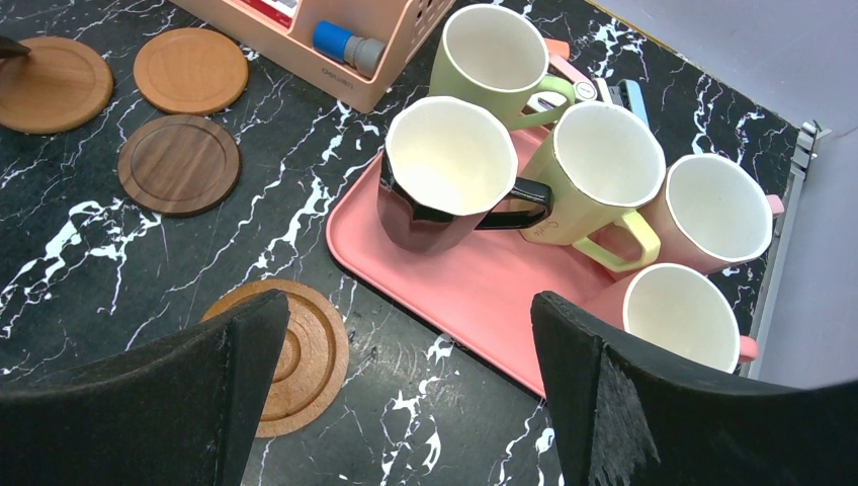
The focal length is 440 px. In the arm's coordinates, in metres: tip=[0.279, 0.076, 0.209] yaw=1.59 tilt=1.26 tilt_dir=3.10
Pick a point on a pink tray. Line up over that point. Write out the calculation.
Pink tray: pixel (468, 288)
Where the gripper would land: (371, 366)
Offset right in the image ≈ 0.077 m
Offset up in the image ≈ 0.063 m
Image right, in the arm's axes = (cos(yaw), sin(yaw)) = (cos(1.59), sin(1.59)) = (-0.019, 1.000)
Image up, in the arm's axes = (-sin(yaw), cos(yaw)) = (-1.000, -0.019)
Move = offset right × image right + offset up × image up = 0.077 × (-0.019, 1.000) + 0.063 × (-1.000, -0.019) = (-0.064, 0.076) m
Goal = tip + move = (0.279, 0.076) + (-0.064, 0.076) = (0.215, 0.152) m
Length of the move = √((-0.064)² + 0.076²) = 0.099 m
Lined up before moving (within 0.02 m)? 0.099 ≥ 0.02, so no
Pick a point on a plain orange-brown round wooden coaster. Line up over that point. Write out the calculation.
Plain orange-brown round wooden coaster: pixel (188, 63)
Where the gripper would land: (371, 366)
Offset right in the image ≈ -0.167 m
Offset up in the image ≈ 0.251 m
Image right, in the arm's axes = (cos(yaw), sin(yaw)) = (cos(1.59), sin(1.59)) = (-0.019, 1.000)
Image up, in the arm's axes = (-sin(yaw), cos(yaw)) = (-1.000, -0.019)
Move = offset right × image right + offset up × image up = -0.167 × (-0.019, 1.000) + 0.251 × (-1.000, -0.019) = (-0.248, -0.172) m
Goal = tip + move = (0.279, 0.076) + (-0.248, -0.172) = (0.031, -0.096) m
Length of the move = √((-0.248)² + (-0.172)²) = 0.302 m
Lined up before moving (within 0.02 m)? 0.302 ≥ 0.02, so no
